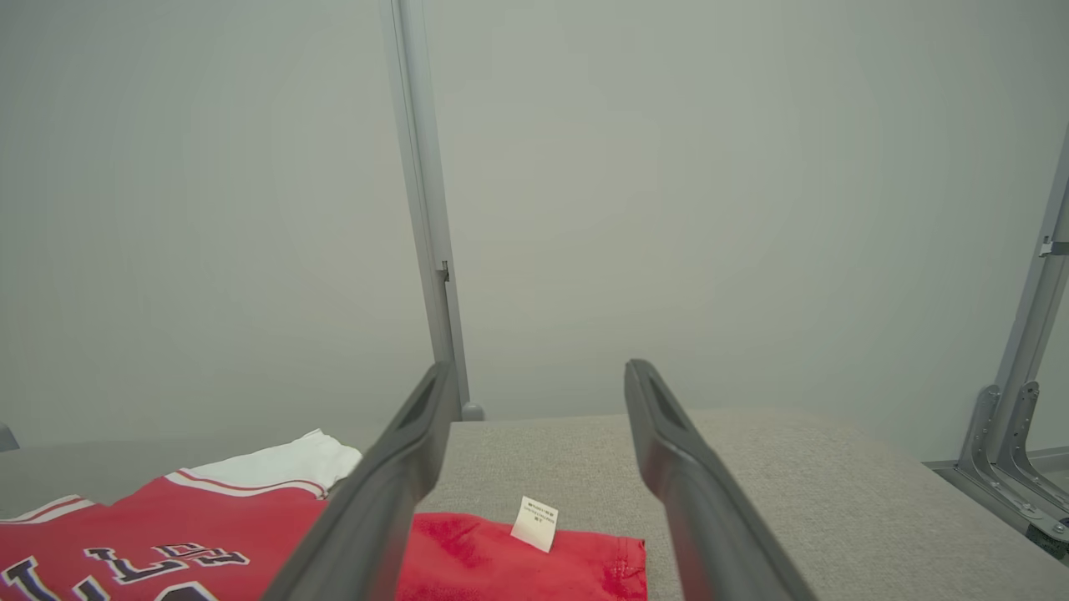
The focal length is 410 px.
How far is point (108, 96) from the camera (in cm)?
61.1
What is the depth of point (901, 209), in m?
0.612
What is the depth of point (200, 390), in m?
0.759
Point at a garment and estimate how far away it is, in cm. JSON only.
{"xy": [195, 539], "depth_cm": 25.6}
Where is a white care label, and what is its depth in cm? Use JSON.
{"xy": [536, 520], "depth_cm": 25.9}
